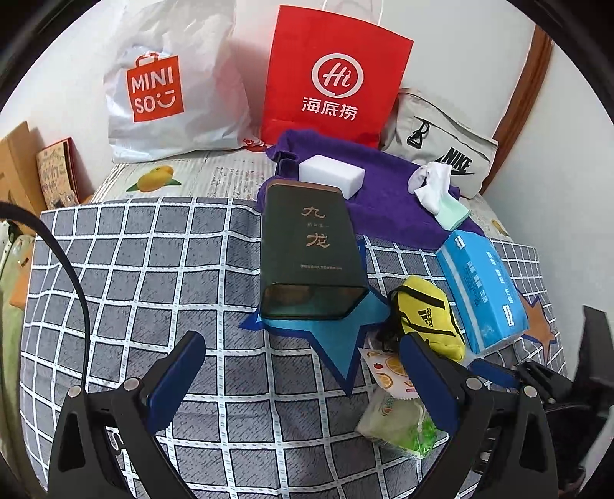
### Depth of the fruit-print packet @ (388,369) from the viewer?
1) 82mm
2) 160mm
2

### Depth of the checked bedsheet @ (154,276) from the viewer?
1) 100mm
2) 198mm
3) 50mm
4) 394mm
2

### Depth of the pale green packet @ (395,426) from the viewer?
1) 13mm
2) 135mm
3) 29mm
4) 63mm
2

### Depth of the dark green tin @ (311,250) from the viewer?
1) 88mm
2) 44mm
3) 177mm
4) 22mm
3

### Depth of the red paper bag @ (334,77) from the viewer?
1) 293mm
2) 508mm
1

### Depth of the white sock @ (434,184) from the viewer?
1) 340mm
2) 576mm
1

